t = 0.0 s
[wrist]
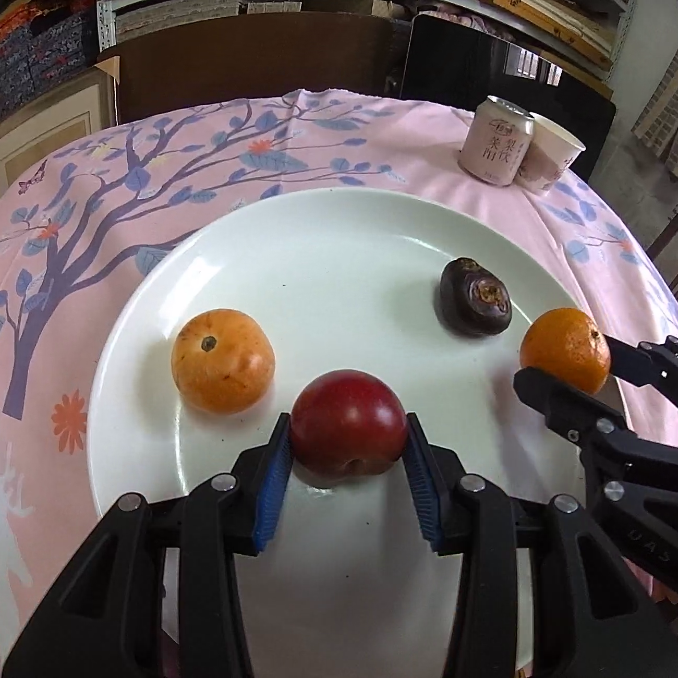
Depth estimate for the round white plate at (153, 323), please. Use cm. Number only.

12.3

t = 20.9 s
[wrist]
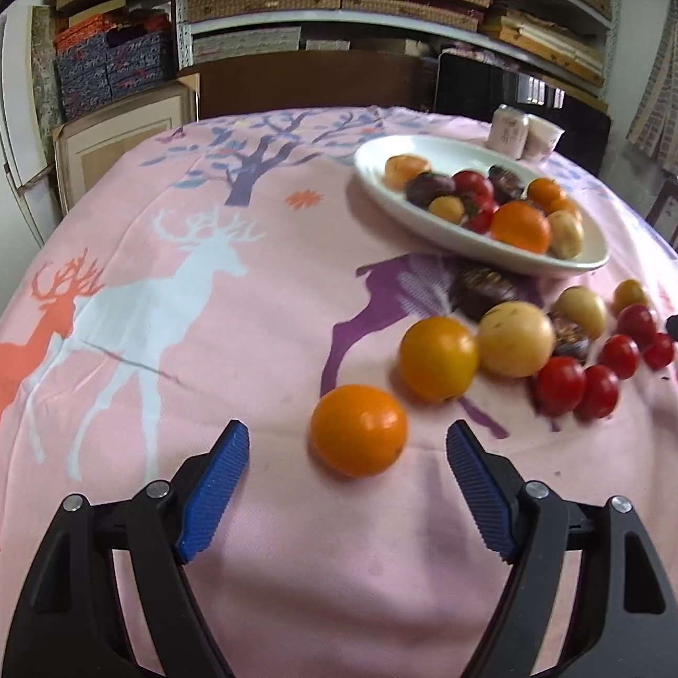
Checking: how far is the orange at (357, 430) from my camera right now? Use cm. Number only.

10.9

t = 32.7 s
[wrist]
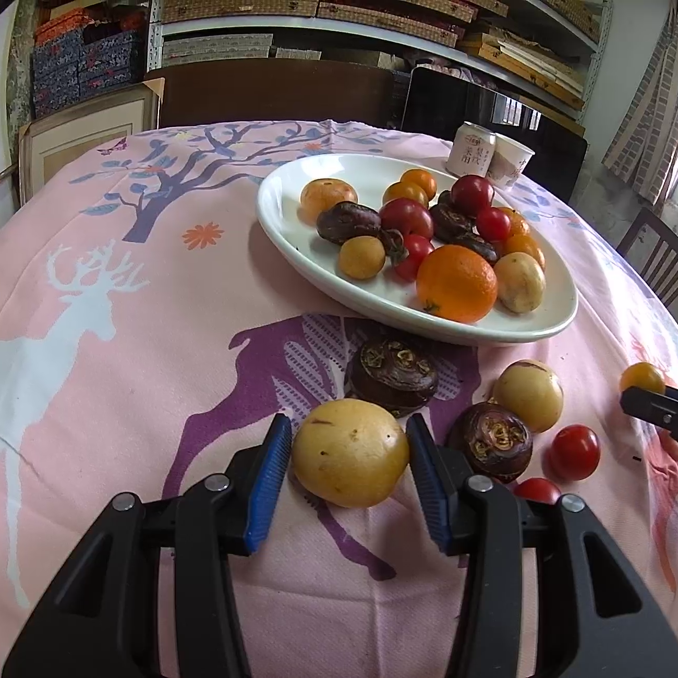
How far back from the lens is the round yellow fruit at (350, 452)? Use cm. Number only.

10.1

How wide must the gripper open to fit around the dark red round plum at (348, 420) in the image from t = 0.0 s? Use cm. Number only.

4.0

